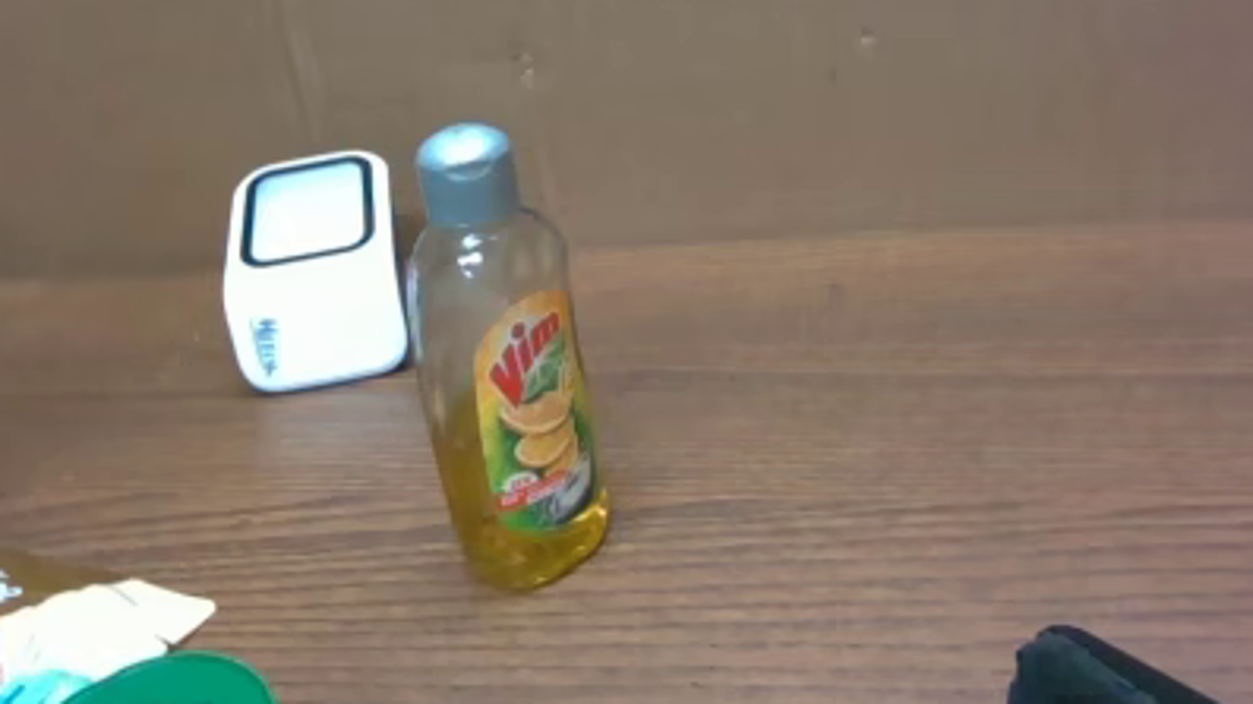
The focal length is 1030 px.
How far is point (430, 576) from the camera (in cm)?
38.8
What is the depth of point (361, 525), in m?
0.424
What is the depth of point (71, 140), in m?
0.705
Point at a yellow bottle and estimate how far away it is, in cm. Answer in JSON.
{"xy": [487, 269], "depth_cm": 33.0}
